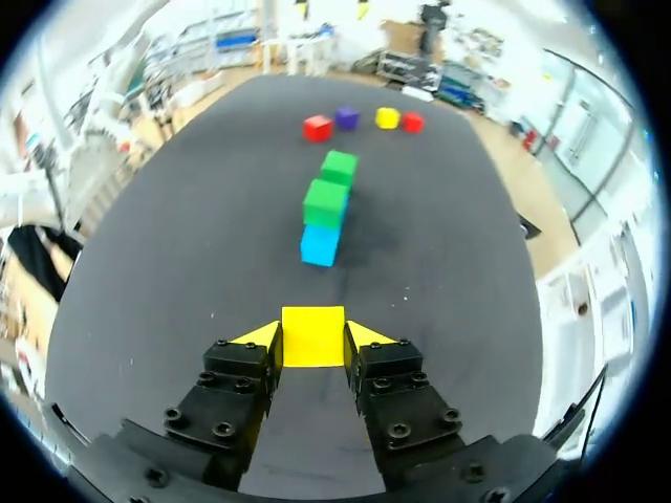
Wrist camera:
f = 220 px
<question>Tell me the distance between the spot at pixel (138, 177) and the small yellow cube @ (312, 335). Use cm. Round it. Reply in plain English.</question>
<answer>The direct distance between the spot at pixel (138, 177) and the small yellow cube @ (312, 335) works out to 38 centimeters.</answer>
<question>If I'm looking through this camera, how far away is the spot at pixel (420, 223)? Use cm. Round it. Reply in plain English.</question>
<answer>The distance from the camera to the spot at pixel (420, 223) is 25 centimeters.</answer>
<question>How far back from the lens is the small yellow cube @ (312, 335)? Use cm. Round it. Reply in plain English.</question>
<answer>Relative to the camera, the small yellow cube @ (312, 335) sits at a depth of 11 centimeters.</answer>
<question>Would you say the spot at pixel (368, 336) lies more than 6 centimeters from where the camera is?</question>
<answer>Yes.</answer>
<question>Give me the depth of the spot at pixel (138, 177). Use cm. Round it. Reply in plain English.</question>
<answer>Along the camera's viewing axis, the spot at pixel (138, 177) is 27 centimeters out.</answer>
<question>does the spot at pixel (379, 212) exceed 50 centimeters in distance from the camera</question>
<answer>No.</answer>
